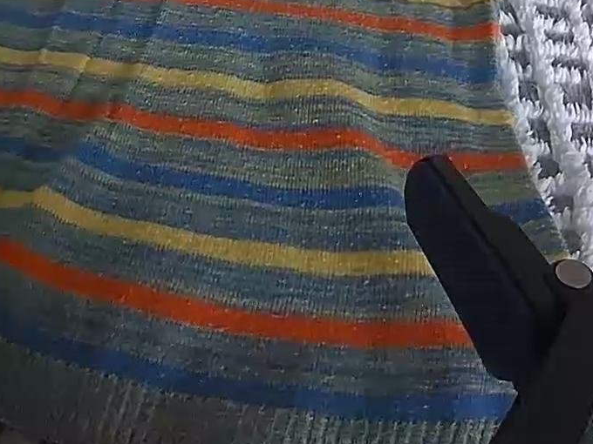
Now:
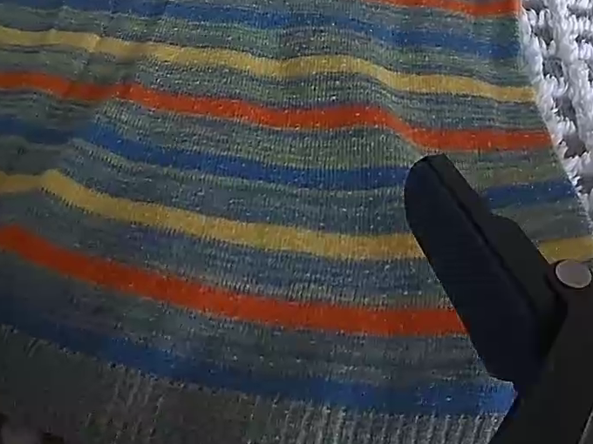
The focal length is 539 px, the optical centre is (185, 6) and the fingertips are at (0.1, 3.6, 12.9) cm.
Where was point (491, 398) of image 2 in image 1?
[465, 405]
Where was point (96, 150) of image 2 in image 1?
[87, 168]
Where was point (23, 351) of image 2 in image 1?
[19, 362]
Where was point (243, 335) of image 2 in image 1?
[230, 347]
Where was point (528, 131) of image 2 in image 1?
[502, 152]
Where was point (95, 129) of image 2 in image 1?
[86, 148]
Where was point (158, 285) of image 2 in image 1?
[148, 298]
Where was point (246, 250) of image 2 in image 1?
[232, 266]
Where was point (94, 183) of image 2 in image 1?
[85, 200]
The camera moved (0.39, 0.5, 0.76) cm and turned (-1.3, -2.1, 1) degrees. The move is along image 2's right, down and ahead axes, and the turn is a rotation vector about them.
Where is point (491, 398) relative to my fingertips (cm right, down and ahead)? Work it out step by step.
Match in image 1: (465, 405)
Lens distortion: too large to triangulate
Depth by eye ≈ 10.9 cm
Right of the camera ≈ 9.1 cm
Down from the camera ≈ 11.7 cm
Offset = (right, down, depth) - fingertips = (9.1, 11.7, 10.9) - (0.1, 3.6, 12.9) = (9.0, 8.1, -2.0) cm
Is that point where the fingertips would close? no
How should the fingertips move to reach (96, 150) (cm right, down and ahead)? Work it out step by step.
Match in image 1: (87, 168)
Lens distortion: too large to triangulate
Depth by eye ≈ 19.5 cm
Right of the camera ≈ -3.3 cm
Down from the camera ≈ 5.4 cm
Offset = (right, down, depth) - fingertips = (-3.3, 5.4, 19.5) - (0.1, 3.6, 12.9) = (-3.4, 1.8, 6.6) cm
Is that point where the fingertips would close? no
